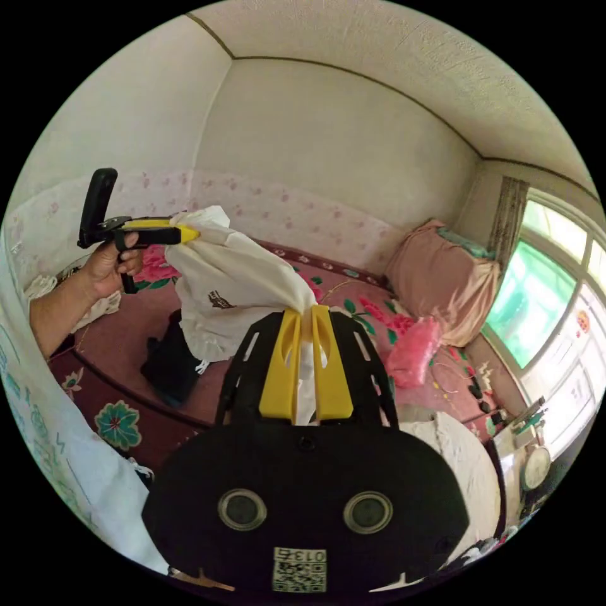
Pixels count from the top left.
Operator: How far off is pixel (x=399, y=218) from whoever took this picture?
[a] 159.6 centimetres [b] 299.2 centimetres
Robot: a
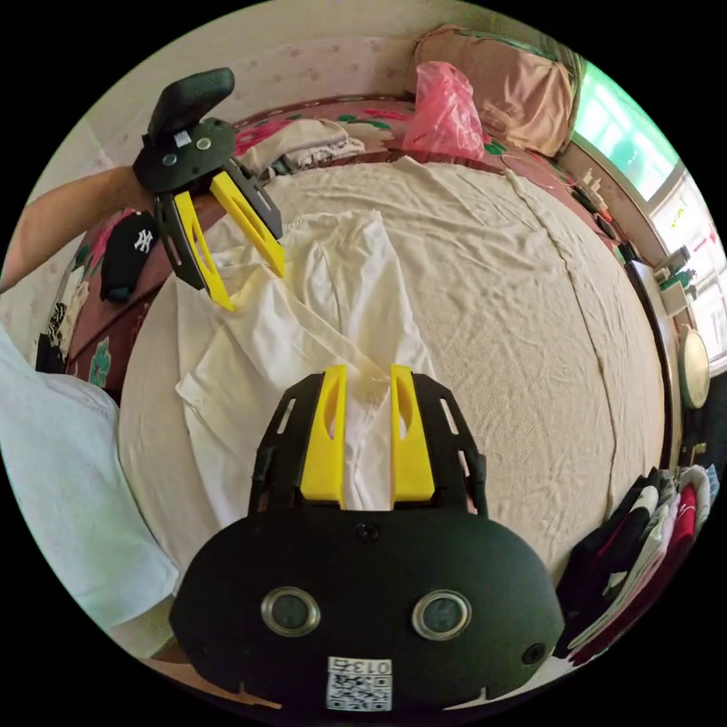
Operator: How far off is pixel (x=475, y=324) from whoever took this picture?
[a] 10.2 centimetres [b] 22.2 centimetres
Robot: b
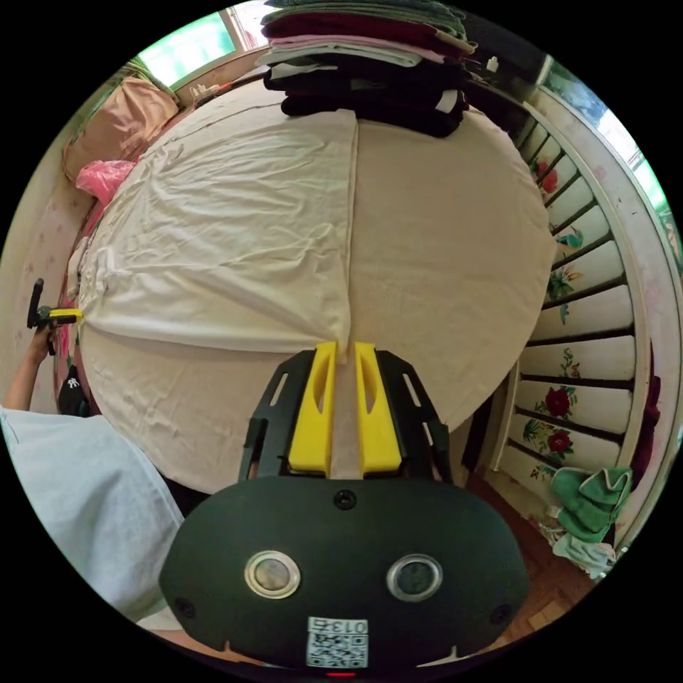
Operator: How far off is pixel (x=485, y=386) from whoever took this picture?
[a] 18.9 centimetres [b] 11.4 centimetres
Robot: a
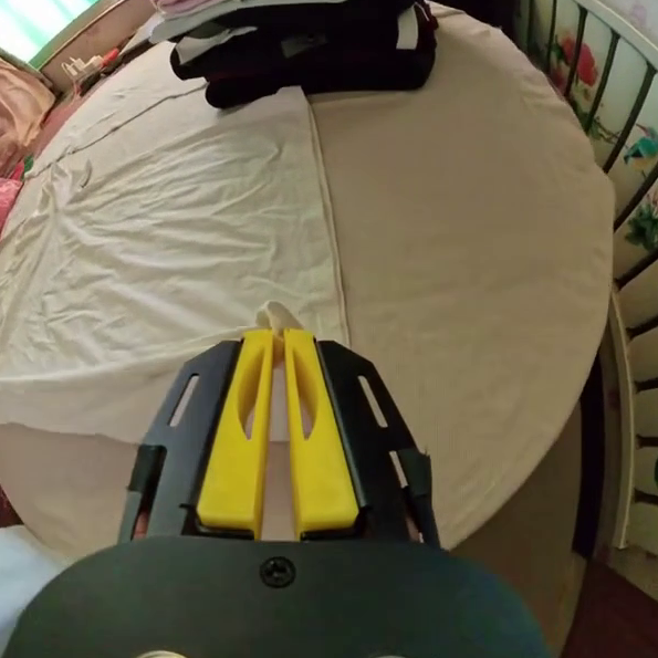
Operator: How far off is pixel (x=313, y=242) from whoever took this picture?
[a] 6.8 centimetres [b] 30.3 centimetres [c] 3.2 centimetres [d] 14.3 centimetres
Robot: b
